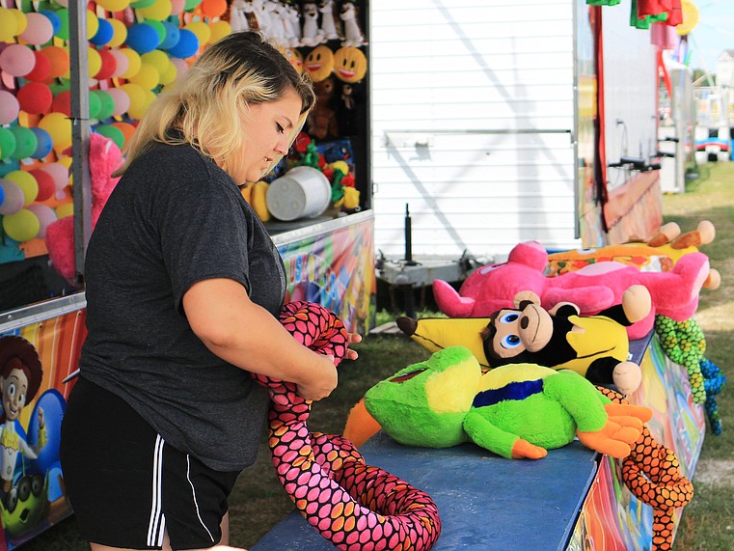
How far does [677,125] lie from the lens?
1763 cm

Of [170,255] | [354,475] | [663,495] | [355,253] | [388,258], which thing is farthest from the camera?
[388,258]

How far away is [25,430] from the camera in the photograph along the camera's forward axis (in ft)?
10.5

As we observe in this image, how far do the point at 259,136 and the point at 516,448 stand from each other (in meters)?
1.37

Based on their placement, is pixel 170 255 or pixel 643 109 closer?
pixel 170 255

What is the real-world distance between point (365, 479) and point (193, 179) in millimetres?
914

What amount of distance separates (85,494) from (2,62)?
2.81 meters

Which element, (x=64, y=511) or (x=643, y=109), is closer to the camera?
(x=64, y=511)

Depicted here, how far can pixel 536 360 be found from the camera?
10.6 feet

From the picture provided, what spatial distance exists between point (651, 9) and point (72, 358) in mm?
4108

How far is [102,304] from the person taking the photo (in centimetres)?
158

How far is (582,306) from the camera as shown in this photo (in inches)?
138

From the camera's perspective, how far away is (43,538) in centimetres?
358

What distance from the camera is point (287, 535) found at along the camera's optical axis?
210 cm

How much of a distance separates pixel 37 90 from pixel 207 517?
2.83 meters

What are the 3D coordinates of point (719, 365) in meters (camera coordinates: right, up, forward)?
(2.28, -0.58, 5.99)

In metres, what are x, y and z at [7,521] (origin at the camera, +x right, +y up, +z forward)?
(-1.21, -0.83, 3.09)

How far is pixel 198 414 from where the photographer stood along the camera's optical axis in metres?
1.61

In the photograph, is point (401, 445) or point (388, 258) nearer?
point (401, 445)

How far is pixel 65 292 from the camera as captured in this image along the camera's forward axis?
3417 mm

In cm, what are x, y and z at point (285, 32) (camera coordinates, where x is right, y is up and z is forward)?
(-54, 161, 612)

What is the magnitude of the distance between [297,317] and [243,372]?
0.14 meters

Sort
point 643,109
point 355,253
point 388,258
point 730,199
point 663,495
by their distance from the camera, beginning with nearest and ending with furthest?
point 663,495, point 355,253, point 388,258, point 643,109, point 730,199
